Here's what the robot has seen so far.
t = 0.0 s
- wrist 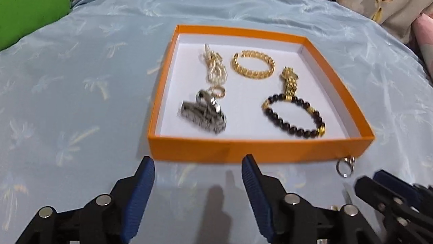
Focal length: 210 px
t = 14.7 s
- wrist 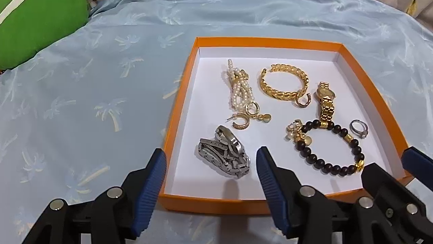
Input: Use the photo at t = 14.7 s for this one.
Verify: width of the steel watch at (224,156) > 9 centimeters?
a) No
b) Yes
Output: a) No
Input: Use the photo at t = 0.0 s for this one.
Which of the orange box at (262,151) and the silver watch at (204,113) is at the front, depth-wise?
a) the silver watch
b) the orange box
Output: b) the orange box
